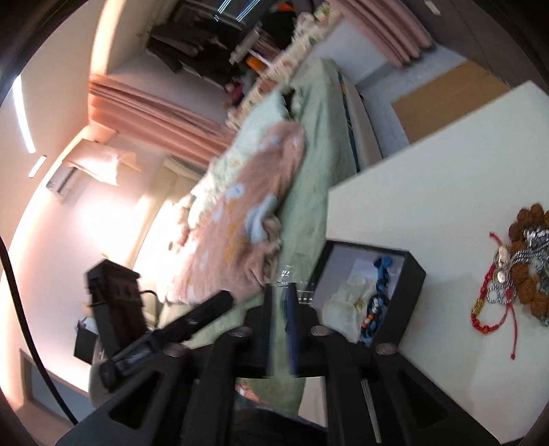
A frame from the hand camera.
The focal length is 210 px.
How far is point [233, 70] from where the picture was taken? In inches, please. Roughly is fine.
66
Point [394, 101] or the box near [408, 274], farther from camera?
point [394, 101]
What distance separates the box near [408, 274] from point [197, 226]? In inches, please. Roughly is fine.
51
